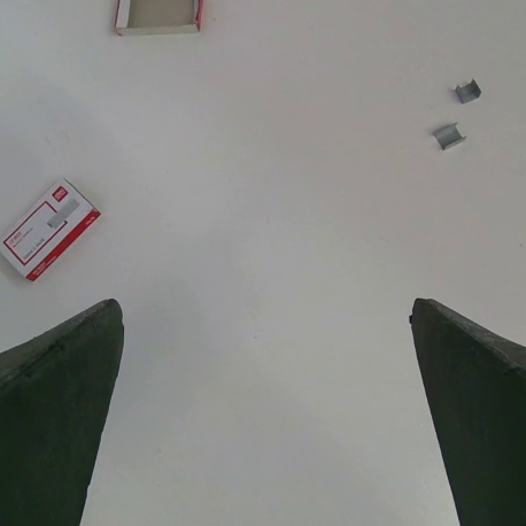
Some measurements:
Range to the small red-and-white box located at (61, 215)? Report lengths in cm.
35.3 centimeters
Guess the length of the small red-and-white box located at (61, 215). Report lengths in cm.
6.9 centimeters
